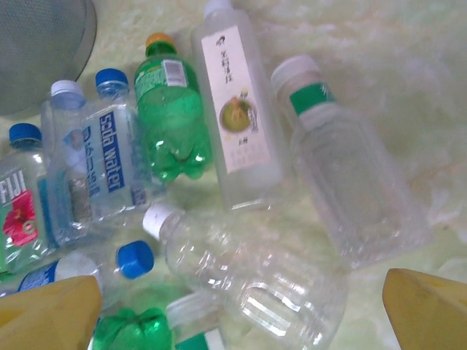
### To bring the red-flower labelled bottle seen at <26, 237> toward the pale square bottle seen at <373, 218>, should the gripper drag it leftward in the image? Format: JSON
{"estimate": "no"}

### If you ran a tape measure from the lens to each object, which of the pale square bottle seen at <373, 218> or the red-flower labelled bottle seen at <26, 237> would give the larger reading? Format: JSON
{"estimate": "the red-flower labelled bottle"}

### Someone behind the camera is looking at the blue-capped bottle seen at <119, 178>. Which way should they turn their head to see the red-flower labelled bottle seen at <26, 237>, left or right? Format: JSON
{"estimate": "left"}

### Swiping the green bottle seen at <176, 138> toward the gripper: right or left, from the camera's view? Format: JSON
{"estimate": "right"}

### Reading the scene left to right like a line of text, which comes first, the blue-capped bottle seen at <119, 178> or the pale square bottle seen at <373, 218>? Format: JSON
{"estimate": "the blue-capped bottle"}

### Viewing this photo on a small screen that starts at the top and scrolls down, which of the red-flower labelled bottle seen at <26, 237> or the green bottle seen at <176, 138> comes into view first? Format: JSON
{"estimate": "the green bottle"}

